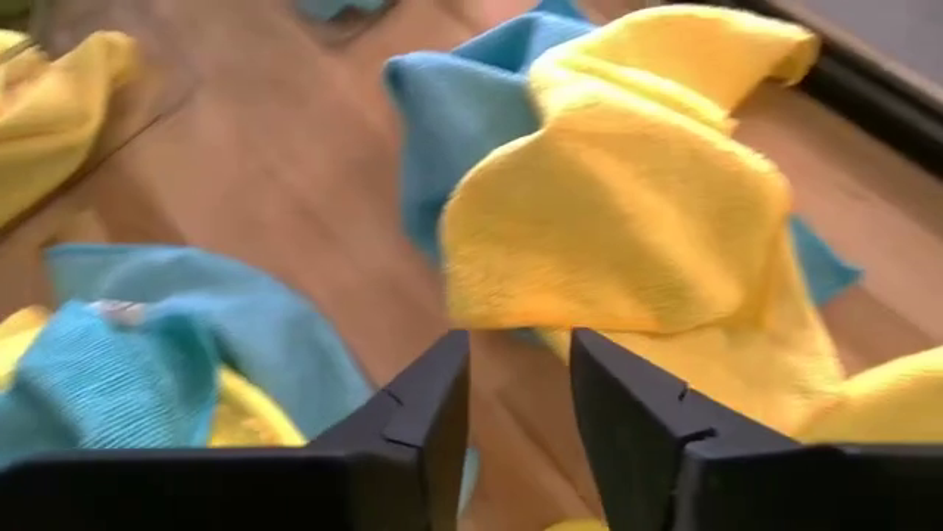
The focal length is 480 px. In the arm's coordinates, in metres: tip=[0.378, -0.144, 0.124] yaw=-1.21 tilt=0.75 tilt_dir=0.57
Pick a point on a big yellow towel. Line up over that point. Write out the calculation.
Big yellow towel: at (616, 235)
Where the gripper would land: (553, 401)
Offset right in the image ≈ 0.030 m
Offset up in the image ≈ 0.058 m
Image right, in the arm's axes = (cos(yaw), sin(yaw)) = (cos(-1.21), sin(-1.21)) = (0.353, -0.936)
Image up, in the arm's axes = (-sin(yaw), cos(yaw)) = (0.936, 0.353)
Move = offset right × image right + offset up × image up = 0.030 × (0.353, -0.936) + 0.058 × (0.936, 0.353) = (0.065, -0.008) m
Target = tip + move = (0.378, -0.144) + (0.065, -0.008) = (0.443, -0.152) m
Length of the move = √(0.065² + (-0.008)²) = 0.065 m
Already lined up (within 0.02 m)? 0.065 ≥ 0.02, so no
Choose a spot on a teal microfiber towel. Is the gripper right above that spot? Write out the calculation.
Teal microfiber towel: at (460, 96)
Where the gripper would land: (553, 401)
Offset right in the image ≈ -0.033 m
Offset up in the image ≈ 0.132 m
Image right, in the arm's axes = (cos(yaw), sin(yaw)) = (cos(-1.21), sin(-1.21)) = (0.353, -0.936)
Image up, in the arm's axes = (-sin(yaw), cos(yaw)) = (0.936, 0.353)
Move = offset right × image right + offset up × image up = -0.033 × (0.353, -0.936) + 0.132 × (0.936, 0.353) = (0.112, 0.077) m
Target = tip + move = (0.378, -0.144) + (0.112, 0.077) = (0.490, -0.067) m
Length of the move = √(0.112² + 0.077²) = 0.136 m
Lined up (within 0.02 m)? 0.136 ≥ 0.02, so no
